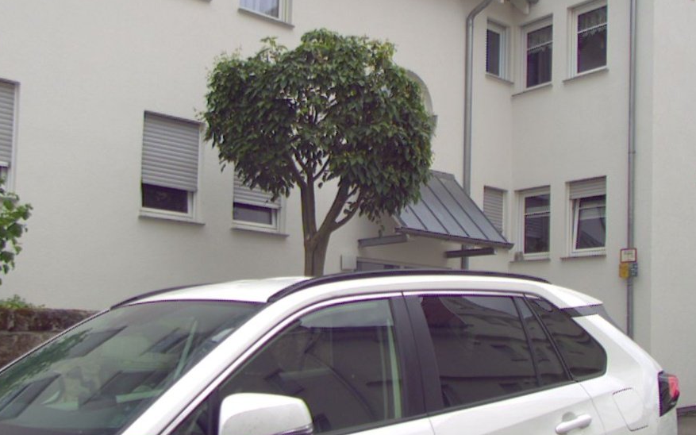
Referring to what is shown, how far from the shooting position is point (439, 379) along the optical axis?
3.91 meters

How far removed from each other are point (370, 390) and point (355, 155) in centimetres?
400

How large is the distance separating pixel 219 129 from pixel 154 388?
547 centimetres

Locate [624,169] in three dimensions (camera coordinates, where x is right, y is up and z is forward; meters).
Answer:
(4.10, 0.66, 12.31)

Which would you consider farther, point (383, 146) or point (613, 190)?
point (613, 190)

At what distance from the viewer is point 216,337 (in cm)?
237

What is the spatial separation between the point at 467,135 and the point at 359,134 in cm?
534

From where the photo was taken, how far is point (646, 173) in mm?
12022

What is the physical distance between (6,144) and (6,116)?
0.30m

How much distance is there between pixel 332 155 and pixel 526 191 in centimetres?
659

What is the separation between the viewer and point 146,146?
939 centimetres

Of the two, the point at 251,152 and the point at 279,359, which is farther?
the point at 251,152

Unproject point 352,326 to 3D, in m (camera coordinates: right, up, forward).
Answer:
(0.01, -0.41, 3.06)

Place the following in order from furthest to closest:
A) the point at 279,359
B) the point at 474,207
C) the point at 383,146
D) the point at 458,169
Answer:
1. the point at 458,169
2. the point at 474,207
3. the point at 383,146
4. the point at 279,359

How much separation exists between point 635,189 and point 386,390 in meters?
8.90

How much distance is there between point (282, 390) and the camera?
156 inches

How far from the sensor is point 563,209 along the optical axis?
42.8ft

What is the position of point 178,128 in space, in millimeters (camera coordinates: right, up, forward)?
(-2106, 1040, 9701)

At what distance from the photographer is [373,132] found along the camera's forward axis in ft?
26.5

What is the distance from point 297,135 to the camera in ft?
26.2

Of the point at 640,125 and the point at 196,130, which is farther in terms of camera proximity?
the point at 640,125

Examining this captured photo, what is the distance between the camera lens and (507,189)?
13.8m

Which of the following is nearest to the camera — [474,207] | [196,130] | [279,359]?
[279,359]
